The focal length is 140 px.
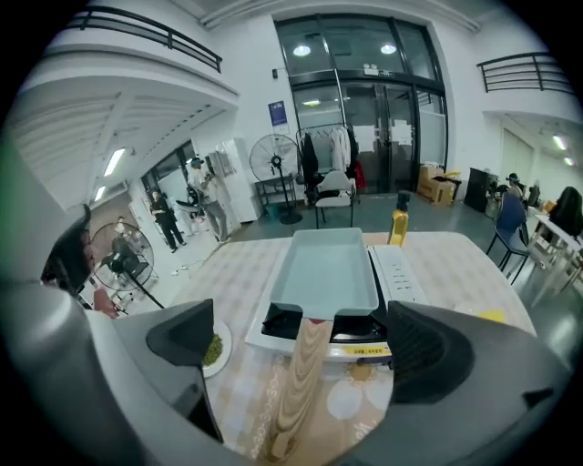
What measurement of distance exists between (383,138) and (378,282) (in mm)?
3645

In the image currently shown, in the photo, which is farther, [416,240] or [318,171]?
[318,171]

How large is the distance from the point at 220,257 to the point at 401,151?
4.029m

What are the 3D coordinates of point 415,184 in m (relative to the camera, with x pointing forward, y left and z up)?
(2.759, -3.136, 1.346)

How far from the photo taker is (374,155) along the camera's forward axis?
265.8 centimetres

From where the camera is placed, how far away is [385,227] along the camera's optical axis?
199.2 cm

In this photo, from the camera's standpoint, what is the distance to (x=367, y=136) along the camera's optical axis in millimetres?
2465

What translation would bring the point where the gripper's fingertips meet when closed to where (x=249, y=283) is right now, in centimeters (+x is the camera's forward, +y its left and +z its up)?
(32.5, 14.5, -10.5)

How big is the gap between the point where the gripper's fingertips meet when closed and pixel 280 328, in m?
0.177

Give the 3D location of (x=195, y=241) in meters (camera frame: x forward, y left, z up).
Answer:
(3.358, 2.782, -0.156)

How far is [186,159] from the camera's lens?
3240 millimetres

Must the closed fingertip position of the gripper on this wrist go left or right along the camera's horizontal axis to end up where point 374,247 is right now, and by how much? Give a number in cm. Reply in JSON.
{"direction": "right", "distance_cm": 22.5}

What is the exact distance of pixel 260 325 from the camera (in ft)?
0.789

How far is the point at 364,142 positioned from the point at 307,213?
6.949ft

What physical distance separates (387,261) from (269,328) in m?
0.303

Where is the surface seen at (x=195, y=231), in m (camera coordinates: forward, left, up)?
(3.636, 3.012, 0.135)

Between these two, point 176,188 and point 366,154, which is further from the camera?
point 176,188

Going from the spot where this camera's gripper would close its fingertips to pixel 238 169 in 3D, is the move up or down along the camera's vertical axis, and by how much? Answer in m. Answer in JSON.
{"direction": "up", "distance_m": 1.427}

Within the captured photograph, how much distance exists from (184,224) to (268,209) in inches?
124.97

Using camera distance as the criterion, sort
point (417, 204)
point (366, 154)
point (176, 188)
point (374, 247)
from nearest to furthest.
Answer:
point (374, 247) < point (417, 204) < point (366, 154) < point (176, 188)

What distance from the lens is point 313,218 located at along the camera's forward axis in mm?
2533

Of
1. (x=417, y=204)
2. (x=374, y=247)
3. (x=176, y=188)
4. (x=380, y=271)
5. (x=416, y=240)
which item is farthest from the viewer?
(x=176, y=188)

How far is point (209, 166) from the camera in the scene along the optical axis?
238.1 cm

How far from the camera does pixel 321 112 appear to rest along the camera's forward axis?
2.338 metres

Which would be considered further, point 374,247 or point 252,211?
point 252,211

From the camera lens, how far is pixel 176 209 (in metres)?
3.504

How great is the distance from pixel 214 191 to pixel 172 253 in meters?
2.421
